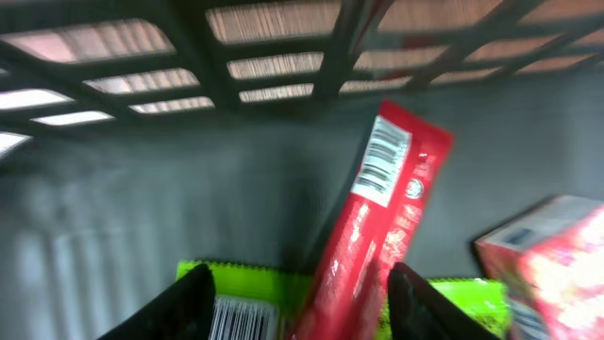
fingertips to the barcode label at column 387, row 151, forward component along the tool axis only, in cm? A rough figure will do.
4

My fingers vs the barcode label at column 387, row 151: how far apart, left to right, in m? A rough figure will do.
0.03 to the right

